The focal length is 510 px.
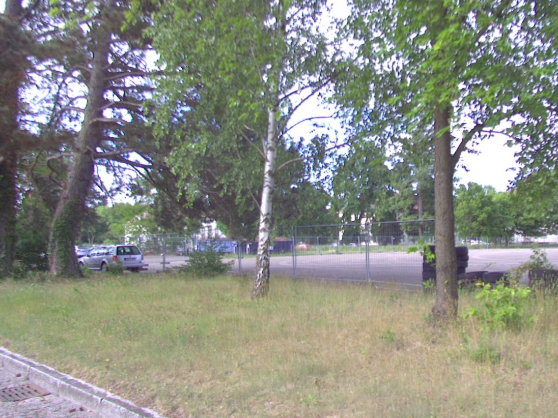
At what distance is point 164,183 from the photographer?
22.7 meters

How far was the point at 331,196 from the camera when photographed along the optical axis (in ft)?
35.0

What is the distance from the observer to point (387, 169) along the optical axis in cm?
1009

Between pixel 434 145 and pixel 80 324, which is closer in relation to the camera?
pixel 434 145

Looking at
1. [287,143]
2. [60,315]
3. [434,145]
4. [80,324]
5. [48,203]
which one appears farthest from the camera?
[48,203]

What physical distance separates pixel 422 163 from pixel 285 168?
4.03 m

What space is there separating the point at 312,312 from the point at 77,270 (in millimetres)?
12219

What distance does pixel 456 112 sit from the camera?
4.69m

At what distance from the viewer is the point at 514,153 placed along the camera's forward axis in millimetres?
6846

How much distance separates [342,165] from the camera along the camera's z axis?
11.0 m

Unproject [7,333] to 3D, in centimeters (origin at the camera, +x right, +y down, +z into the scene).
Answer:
(-406, 186, 825)

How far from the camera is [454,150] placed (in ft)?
22.4

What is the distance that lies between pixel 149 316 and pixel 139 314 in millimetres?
619

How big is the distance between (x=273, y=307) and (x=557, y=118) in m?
5.37

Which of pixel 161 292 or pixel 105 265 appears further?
pixel 105 265

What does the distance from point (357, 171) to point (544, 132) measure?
490cm

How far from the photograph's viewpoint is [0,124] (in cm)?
1388

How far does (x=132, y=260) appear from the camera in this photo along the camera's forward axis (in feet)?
84.0

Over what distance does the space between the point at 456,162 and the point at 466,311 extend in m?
1.95

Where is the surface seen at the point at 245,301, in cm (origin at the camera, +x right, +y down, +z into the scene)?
(-61, 173, 989)

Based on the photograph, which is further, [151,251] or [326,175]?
[151,251]

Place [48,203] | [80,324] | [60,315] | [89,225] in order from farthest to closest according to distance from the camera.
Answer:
[89,225]
[48,203]
[60,315]
[80,324]

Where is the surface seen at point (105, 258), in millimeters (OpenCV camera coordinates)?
(-8186, 2352, 25580)
